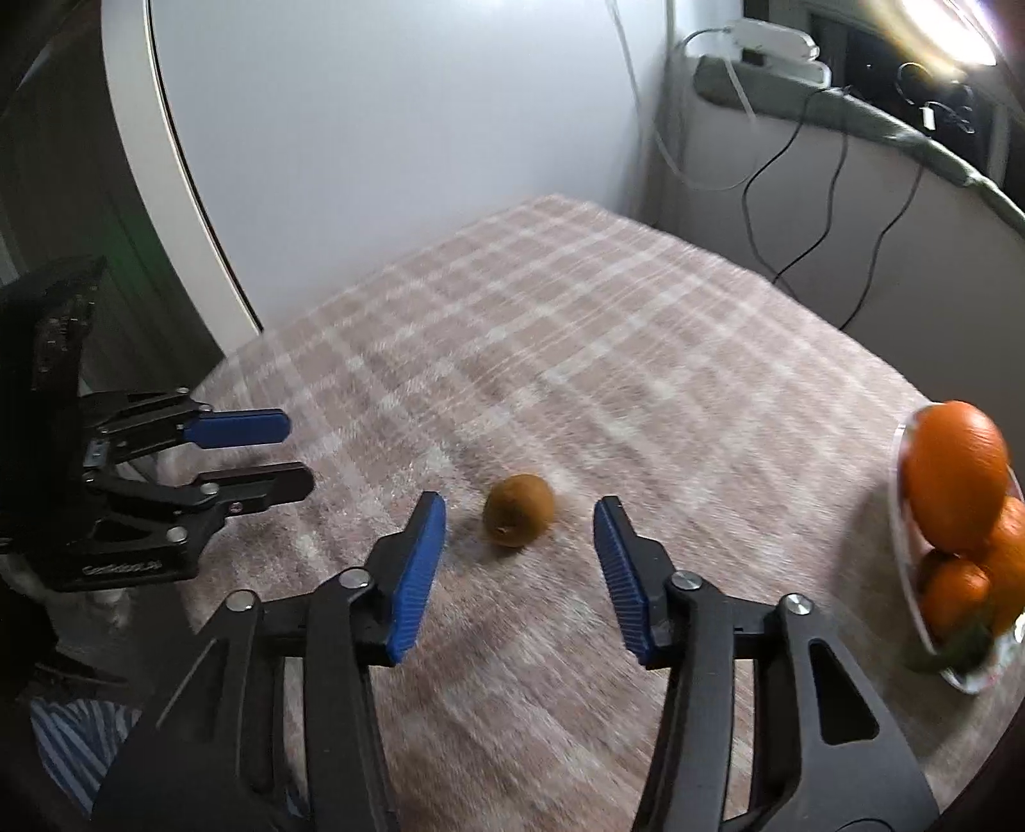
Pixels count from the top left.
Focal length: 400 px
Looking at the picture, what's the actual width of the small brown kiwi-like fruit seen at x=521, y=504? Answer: 2.7 cm, roughly.
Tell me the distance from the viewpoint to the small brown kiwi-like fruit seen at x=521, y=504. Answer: Depth: 14.3 cm.
